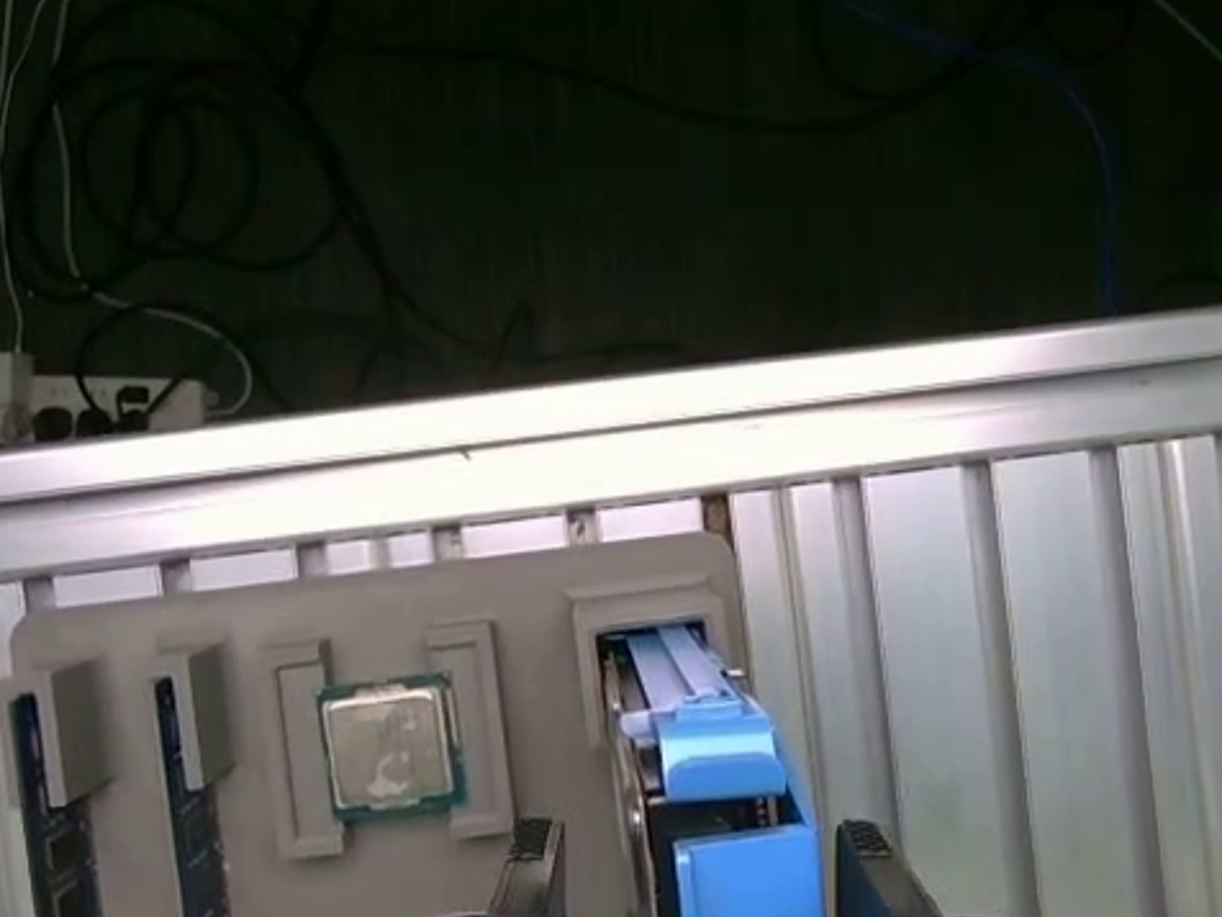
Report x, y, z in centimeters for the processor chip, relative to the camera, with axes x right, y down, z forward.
(-6.9, 7.7, 27.8)
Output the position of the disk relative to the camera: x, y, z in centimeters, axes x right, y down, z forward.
(1.4, 6.3, 14.3)
